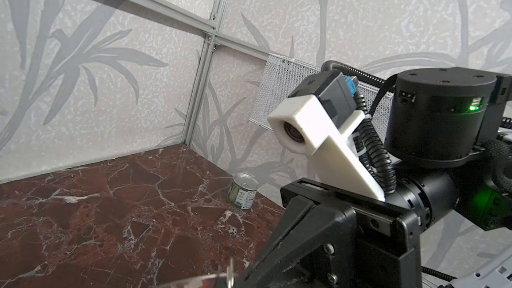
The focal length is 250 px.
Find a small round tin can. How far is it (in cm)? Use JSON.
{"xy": [245, 185], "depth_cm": 65.0}
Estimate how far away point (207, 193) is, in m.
0.673
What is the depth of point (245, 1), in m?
0.778
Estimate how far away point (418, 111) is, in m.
0.178
